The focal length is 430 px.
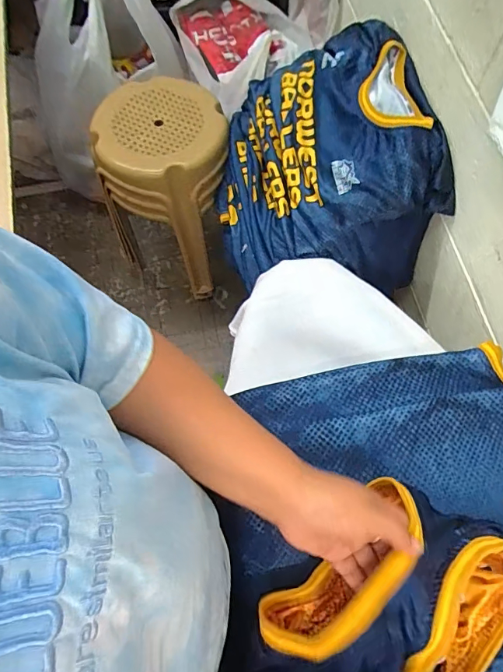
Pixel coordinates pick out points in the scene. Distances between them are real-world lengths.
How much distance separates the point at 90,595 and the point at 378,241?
0.749 m

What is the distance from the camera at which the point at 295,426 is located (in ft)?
1.633

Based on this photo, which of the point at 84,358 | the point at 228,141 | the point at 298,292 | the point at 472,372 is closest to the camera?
the point at 84,358

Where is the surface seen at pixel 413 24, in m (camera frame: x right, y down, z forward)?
(0.291, -0.556, 0.793)

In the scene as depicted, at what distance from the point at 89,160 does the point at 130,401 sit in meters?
1.293

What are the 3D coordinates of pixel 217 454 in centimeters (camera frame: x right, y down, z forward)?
(-2.8, 9.7, 35.2)

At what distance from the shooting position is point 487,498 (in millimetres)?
464

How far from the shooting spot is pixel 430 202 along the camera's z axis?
783 mm

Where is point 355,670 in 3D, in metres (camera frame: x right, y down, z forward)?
(0.090, 0.289, 0.357)

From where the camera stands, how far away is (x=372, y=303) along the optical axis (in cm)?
63.2

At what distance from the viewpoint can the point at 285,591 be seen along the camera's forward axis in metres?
0.415

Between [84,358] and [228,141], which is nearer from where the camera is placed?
[84,358]

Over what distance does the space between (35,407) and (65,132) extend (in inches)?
58.23

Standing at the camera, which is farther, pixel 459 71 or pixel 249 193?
pixel 249 193

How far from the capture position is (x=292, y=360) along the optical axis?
57.4 centimetres

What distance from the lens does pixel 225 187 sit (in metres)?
1.049

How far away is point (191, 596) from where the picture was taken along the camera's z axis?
283 millimetres

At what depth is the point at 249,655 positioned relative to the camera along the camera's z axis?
0.407m

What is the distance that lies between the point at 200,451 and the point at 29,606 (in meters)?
0.194

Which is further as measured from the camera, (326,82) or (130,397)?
(326,82)

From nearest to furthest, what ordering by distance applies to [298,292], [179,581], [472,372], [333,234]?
[179,581]
[472,372]
[298,292]
[333,234]

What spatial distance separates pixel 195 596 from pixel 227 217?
0.875 meters

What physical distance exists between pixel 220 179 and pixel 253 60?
1.172 feet
